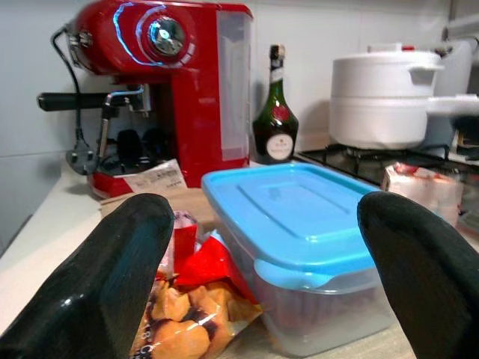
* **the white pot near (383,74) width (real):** 8.0 centimeters.
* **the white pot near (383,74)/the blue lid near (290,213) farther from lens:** The white pot.
